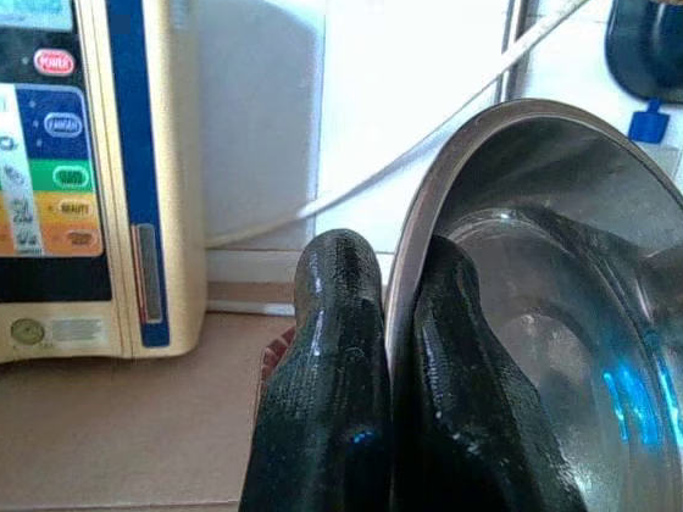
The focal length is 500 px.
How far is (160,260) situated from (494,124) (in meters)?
0.248

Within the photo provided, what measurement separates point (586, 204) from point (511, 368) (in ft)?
0.441

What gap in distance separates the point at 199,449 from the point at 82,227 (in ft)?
0.489

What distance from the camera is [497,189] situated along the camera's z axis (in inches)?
6.29

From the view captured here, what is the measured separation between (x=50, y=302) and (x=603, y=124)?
31.1cm

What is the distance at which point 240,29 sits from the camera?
423mm

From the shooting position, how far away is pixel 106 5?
0.834 ft

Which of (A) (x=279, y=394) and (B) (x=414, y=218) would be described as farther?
(B) (x=414, y=218)

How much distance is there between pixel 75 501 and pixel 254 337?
6.93 inches

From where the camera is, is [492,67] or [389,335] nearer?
[389,335]

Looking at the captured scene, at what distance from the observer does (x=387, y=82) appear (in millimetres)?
456

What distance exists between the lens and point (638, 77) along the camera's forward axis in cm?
46.3

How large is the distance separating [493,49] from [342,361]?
470mm

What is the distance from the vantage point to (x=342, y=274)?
0.269ft

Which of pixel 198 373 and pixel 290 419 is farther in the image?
pixel 198 373

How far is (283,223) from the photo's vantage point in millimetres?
479

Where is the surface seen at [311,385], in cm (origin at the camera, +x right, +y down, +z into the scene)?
(-0.4, 1.6, 6.2)

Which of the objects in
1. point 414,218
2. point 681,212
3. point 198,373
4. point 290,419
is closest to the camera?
point 290,419

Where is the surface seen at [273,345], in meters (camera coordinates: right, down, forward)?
(-0.055, 0.073, 0.399)

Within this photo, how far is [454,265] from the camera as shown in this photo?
0.277 ft

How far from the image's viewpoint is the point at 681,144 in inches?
20.63

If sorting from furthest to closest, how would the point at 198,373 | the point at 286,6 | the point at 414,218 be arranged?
the point at 286,6
the point at 198,373
the point at 414,218

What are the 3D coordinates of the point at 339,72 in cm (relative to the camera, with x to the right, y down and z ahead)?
(-0.2, -16.8, 44.7)
